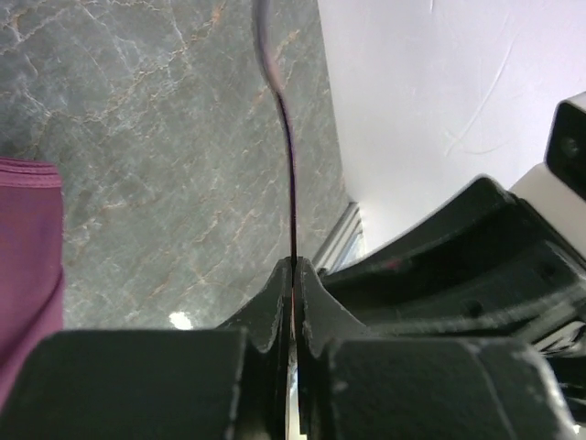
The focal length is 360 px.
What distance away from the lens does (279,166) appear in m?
0.488

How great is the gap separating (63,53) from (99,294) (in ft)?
0.557

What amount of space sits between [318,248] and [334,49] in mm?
344

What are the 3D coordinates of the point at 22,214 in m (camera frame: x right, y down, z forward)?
(-0.160, -0.004, 0.206)

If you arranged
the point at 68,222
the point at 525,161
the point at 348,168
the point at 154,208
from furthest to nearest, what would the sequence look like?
the point at 348,168, the point at 525,161, the point at 154,208, the point at 68,222

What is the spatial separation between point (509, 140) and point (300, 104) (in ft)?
1.140

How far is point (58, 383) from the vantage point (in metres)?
0.031

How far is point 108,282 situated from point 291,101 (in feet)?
1.137

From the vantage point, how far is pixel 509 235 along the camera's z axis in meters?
0.167

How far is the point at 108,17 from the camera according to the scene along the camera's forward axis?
0.857 feet

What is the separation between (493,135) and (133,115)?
55.0 cm

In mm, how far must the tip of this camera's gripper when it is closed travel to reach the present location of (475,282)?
81

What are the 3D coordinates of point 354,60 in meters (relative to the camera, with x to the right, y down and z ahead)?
(0.097, -0.276, 0.611)

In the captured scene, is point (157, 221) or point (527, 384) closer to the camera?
point (527, 384)

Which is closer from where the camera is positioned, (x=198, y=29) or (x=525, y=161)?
(x=198, y=29)

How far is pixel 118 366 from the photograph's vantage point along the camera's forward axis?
32mm

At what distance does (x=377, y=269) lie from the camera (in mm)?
177

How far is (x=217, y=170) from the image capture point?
14.86 inches

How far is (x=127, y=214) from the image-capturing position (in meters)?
0.286

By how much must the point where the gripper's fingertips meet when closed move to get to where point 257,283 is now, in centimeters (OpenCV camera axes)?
(-5.0, 6.1, 31.0)

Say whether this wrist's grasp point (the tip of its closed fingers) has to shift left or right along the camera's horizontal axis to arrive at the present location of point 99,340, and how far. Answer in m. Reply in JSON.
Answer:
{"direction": "left", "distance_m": 0.017}

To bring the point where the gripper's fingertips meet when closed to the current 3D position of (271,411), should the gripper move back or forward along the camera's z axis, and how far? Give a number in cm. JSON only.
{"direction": "back", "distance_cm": 8.9}

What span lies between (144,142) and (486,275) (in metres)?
0.267

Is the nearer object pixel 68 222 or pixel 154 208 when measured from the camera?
pixel 68 222

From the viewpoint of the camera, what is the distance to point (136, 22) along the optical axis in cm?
28.2

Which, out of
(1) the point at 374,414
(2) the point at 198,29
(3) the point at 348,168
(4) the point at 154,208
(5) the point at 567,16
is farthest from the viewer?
(3) the point at 348,168

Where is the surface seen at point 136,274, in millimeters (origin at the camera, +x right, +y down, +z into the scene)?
(-134, 44, 297)
